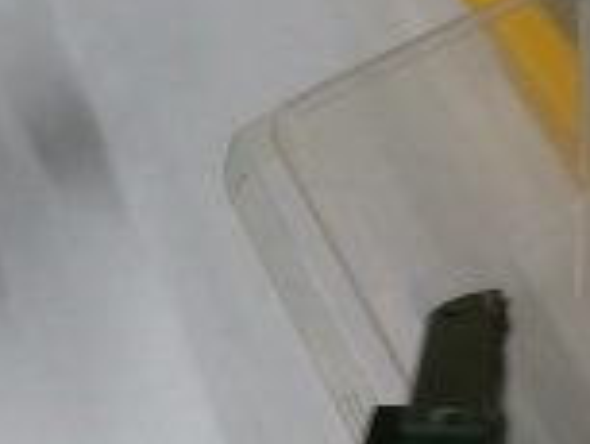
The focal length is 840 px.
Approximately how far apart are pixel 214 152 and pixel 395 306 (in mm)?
84

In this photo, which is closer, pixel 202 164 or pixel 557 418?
pixel 557 418

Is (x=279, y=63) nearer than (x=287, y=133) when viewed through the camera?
No

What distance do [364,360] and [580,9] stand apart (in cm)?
8.9

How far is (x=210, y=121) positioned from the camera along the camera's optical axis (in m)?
0.297

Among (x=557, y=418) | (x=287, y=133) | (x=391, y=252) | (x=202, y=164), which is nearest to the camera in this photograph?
(x=287, y=133)

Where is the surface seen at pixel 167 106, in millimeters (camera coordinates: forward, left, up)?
(305, 40, 38)

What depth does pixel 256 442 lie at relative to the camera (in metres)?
0.237

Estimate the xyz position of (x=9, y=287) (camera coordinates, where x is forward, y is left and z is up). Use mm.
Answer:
(284, 85, -21)

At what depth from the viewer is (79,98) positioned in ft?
1.033

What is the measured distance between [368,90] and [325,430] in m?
0.110

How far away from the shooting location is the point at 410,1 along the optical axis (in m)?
0.301

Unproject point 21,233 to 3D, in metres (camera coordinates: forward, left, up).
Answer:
(0.293, 0.084, -0.005)

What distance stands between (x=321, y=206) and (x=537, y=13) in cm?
6.0

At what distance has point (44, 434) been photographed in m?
0.256

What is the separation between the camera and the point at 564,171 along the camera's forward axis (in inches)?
9.93

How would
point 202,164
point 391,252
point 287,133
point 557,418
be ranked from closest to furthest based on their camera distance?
point 287,133, point 557,418, point 391,252, point 202,164

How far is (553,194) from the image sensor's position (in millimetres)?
250

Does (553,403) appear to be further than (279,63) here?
No

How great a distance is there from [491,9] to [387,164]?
0.145 feet

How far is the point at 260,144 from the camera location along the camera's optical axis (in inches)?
6.10

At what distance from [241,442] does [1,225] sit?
0.112 m

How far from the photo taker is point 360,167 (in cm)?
18.5
